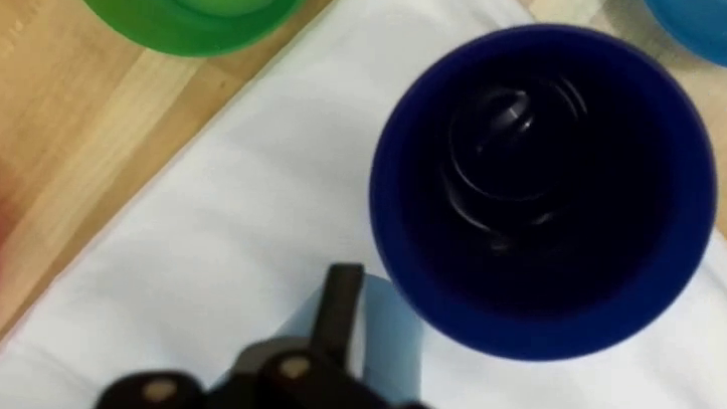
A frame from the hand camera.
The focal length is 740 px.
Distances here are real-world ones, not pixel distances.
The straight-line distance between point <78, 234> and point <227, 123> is 10.6 centimeters.
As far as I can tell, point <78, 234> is 40.8 centimeters from the camera.
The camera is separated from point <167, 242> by 39.4 centimeters.
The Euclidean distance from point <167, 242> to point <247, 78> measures 9.5 centimeters.
